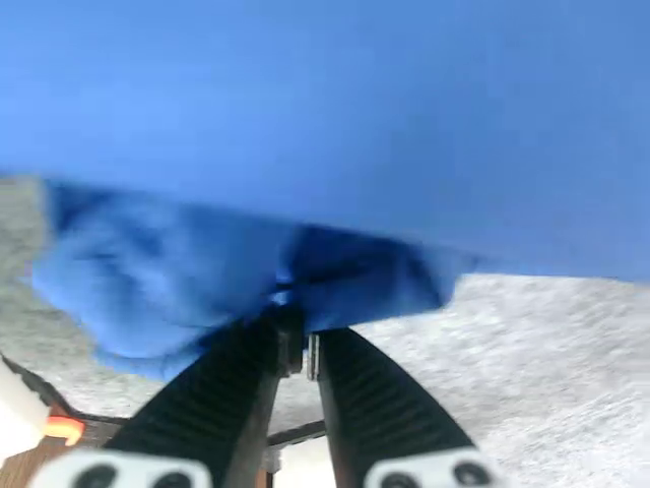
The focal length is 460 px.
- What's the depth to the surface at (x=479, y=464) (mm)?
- about 76 mm
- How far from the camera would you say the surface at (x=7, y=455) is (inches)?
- about 8.2 in
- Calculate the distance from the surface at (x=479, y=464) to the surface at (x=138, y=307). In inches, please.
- about 3.7 in
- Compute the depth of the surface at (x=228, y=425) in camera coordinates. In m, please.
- about 0.088 m
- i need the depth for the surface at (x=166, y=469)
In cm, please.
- about 7.3 cm
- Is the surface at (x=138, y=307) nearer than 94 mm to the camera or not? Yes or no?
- no
